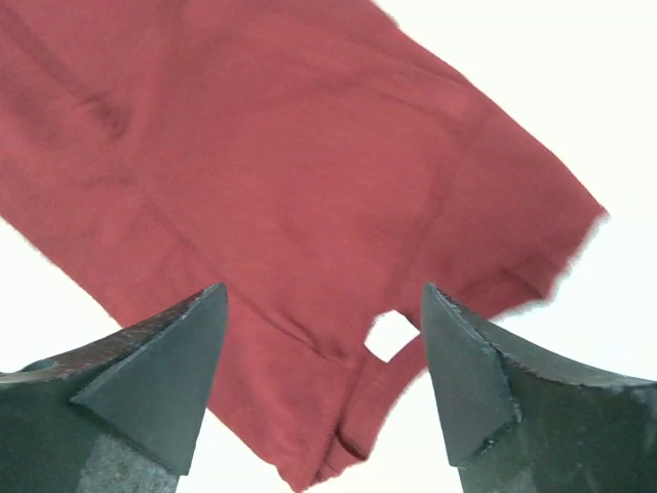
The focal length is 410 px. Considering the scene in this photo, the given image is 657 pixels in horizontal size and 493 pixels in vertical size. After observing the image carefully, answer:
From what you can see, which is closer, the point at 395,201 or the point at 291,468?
the point at 395,201

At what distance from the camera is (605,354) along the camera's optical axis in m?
0.252

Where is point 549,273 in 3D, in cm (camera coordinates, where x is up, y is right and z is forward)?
(-1.8, 13.0, 24.5)

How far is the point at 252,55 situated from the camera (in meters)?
0.236

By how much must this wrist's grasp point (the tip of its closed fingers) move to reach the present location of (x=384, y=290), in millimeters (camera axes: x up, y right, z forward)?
(-10, 36, 107)

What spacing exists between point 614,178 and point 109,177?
309mm

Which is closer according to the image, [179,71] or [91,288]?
[179,71]

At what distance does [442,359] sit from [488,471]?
38 mm

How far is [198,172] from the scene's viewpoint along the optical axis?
0.252 m

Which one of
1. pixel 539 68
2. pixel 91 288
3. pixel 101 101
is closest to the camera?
pixel 539 68

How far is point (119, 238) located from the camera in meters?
0.266

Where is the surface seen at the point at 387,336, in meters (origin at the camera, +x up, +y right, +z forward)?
(-0.060, 0.033, 0.262)

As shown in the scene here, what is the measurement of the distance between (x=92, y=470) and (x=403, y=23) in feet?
0.787

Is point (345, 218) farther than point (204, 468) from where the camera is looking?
No

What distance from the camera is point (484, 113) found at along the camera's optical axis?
0.757 ft

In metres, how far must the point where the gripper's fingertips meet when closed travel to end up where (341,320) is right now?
0.118

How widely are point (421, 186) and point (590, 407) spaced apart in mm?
201

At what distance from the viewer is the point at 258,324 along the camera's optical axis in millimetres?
268

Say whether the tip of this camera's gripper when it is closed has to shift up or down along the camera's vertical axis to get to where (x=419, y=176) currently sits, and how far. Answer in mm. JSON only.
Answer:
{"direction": "up", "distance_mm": 59}

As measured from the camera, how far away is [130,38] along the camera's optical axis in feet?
0.787

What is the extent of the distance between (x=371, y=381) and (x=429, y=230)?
0.108 metres

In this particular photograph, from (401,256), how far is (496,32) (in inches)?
5.40

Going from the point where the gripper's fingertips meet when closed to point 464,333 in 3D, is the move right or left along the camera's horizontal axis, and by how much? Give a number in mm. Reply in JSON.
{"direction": "right", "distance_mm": 36}

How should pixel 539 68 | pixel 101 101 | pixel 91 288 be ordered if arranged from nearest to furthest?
pixel 539 68 < pixel 101 101 < pixel 91 288

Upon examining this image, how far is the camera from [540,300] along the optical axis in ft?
0.816

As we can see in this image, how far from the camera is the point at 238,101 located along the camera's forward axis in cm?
24.2

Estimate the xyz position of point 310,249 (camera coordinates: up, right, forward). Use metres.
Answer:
(-0.003, -0.016, 0.255)
